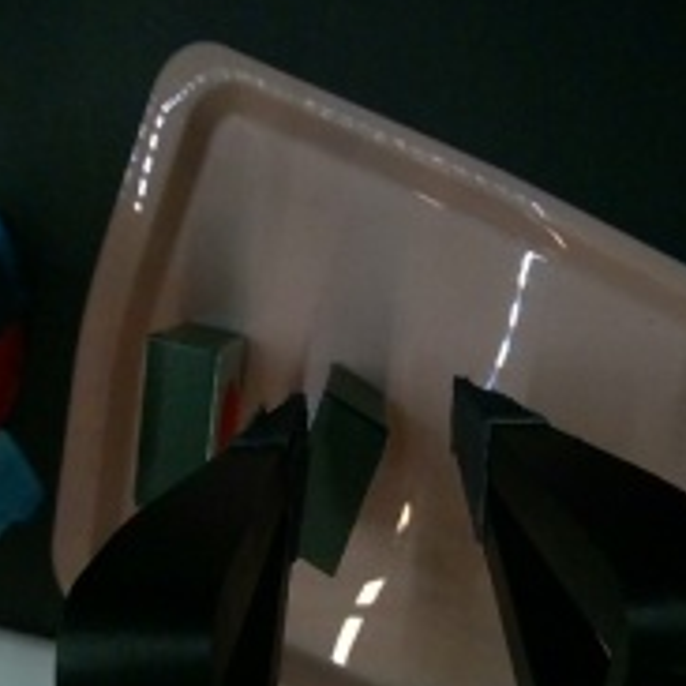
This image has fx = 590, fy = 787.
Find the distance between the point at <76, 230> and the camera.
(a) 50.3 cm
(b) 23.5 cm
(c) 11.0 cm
b

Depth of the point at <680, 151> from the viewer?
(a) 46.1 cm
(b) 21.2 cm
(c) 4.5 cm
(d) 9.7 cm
b

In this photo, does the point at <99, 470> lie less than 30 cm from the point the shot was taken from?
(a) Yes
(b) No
a

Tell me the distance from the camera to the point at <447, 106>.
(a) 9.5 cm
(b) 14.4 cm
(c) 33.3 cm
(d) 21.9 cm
d

